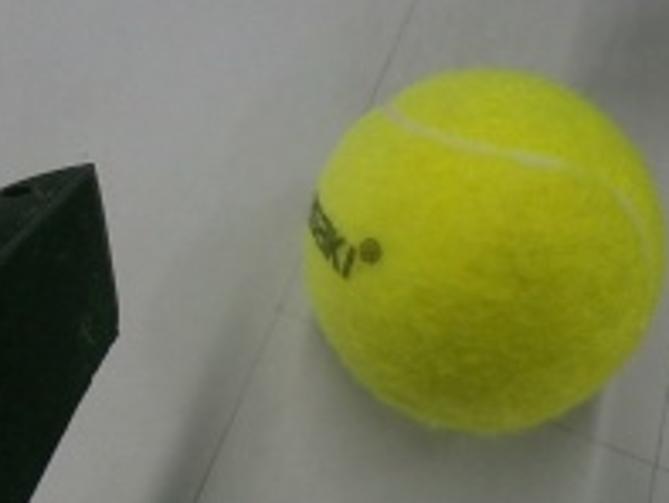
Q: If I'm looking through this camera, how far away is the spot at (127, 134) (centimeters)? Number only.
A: 17.8
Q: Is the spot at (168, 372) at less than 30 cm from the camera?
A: yes
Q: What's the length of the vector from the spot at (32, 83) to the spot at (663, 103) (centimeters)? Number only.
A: 17.0
